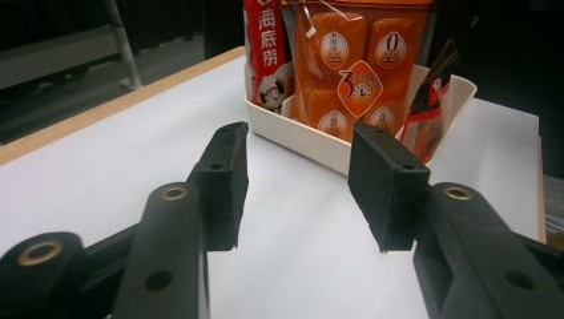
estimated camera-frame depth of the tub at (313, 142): 31.5 cm.
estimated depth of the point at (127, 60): 164.6 cm.
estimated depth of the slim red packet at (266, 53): 31.3 cm.
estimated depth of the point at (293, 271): 23.7 cm.
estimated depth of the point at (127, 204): 28.6 cm.
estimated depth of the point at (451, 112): 32.5 cm.
